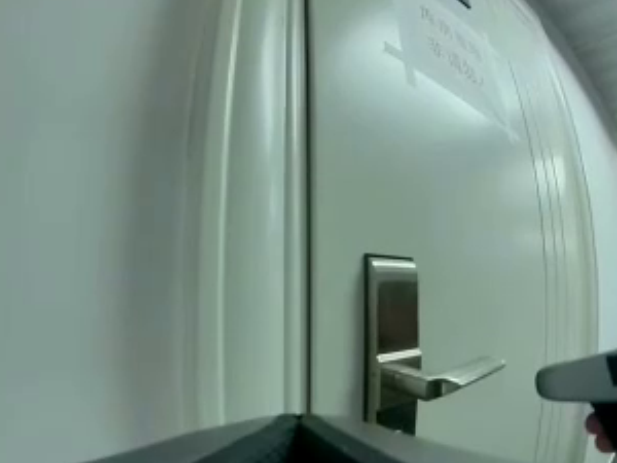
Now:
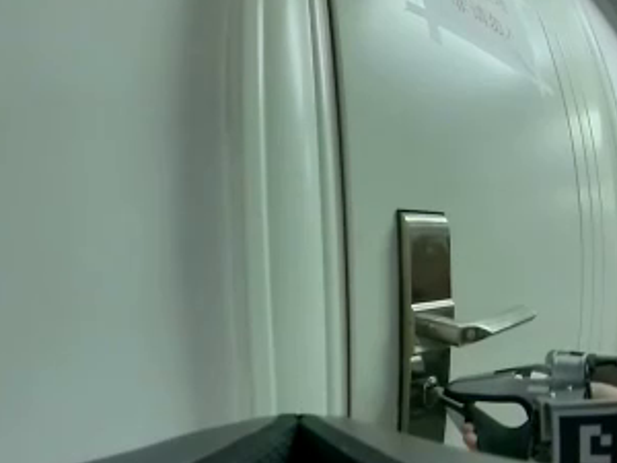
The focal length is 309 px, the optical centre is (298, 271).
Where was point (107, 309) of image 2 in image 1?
[44, 350]
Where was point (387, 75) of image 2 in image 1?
[360, 116]
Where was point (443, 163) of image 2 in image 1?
[412, 208]
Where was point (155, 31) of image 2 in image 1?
[124, 52]
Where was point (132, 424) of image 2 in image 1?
out of view
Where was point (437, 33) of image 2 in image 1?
[412, 78]
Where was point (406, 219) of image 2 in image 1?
[373, 264]
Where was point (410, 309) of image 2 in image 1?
[375, 359]
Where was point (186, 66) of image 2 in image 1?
[152, 91]
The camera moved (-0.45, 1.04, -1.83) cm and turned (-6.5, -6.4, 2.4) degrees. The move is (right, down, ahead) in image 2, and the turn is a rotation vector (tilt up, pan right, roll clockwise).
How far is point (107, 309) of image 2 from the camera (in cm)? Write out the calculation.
Same point in image 1: (44, 350)
Lens distortion: too large to triangulate
Depth by eye ≈ 21.8 cm
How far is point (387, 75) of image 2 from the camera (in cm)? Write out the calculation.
Same point in image 1: (360, 116)
Lens distortion: too large to triangulate
Depth by eye ≈ 30.6 cm
